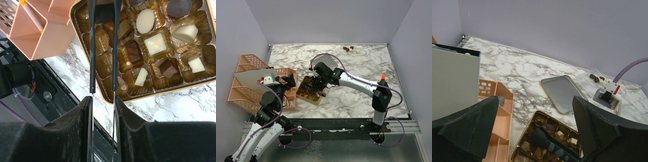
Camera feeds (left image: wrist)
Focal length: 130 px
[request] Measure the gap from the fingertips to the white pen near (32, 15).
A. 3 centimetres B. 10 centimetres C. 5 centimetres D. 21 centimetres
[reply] D
